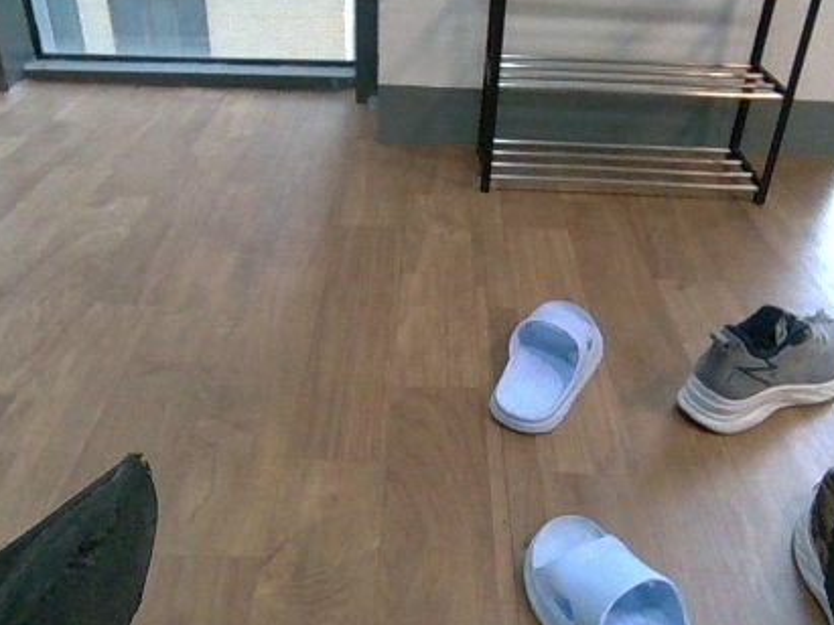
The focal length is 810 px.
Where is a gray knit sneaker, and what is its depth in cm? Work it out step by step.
Pixel: (774, 362)
Edges: (748, 318), (779, 406)
Size in the image = √((779 - 748)² + (406 - 318)²) = 93 px
Physical size ≈ 10.1 cm
Depth = focal length × physical size / size in the image = 810 × 10.1 / 93 = 88.0 cm
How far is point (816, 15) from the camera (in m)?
1.30
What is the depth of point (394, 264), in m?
1.19
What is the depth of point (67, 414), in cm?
89.1
